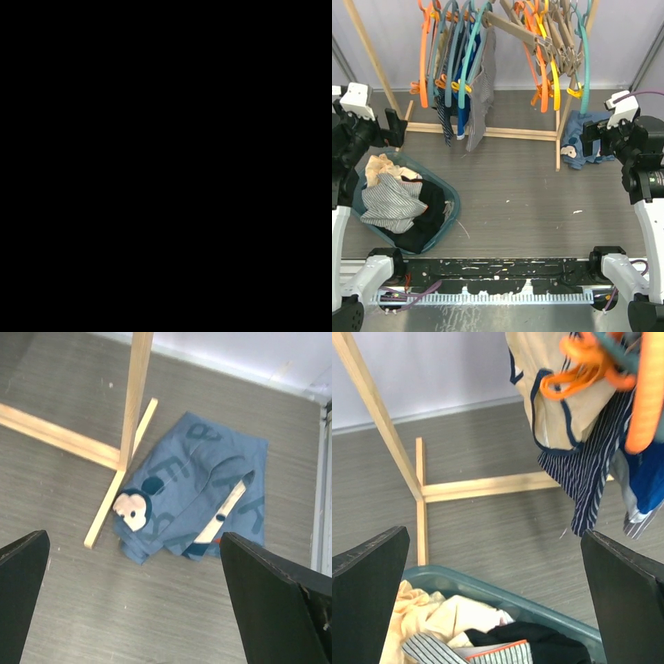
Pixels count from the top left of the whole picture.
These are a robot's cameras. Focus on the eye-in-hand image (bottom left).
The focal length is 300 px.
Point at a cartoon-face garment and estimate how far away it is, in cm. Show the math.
Location: (194, 480)
Edge pixels: (124, 487), (265, 492)
Apparent span = √((265 - 124)² + (492 - 487)²) = 141 px
Actual span ≈ 21.8 cm
Depth = focal length × actual span / apparent span = 300 × 21.8 / 141 = 46.4 cm
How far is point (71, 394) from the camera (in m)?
0.52
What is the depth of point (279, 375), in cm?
58.7
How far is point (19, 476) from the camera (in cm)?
46.2
